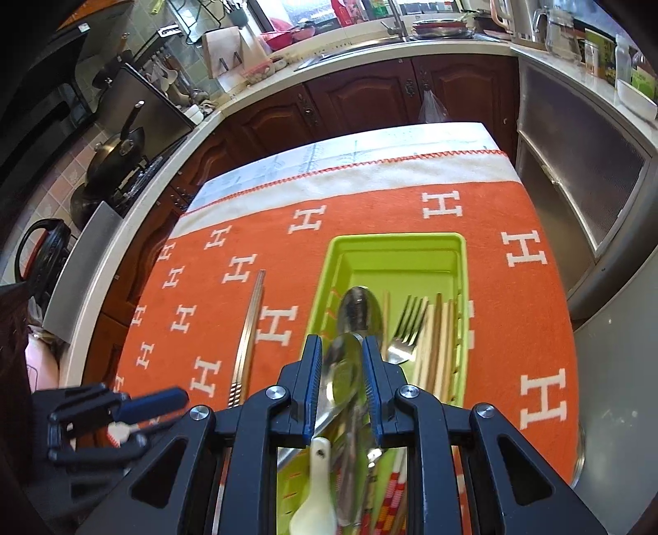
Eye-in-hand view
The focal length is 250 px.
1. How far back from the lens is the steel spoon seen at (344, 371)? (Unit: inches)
It's 7.0 in away.
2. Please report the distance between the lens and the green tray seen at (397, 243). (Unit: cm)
About 21.7 cm from the camera.
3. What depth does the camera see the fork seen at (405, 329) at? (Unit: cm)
20.9 cm, roughly.
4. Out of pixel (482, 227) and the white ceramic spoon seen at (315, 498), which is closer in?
the white ceramic spoon seen at (315, 498)
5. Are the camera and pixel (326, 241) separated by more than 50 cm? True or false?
false
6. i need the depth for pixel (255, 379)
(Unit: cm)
23.6 cm or so.
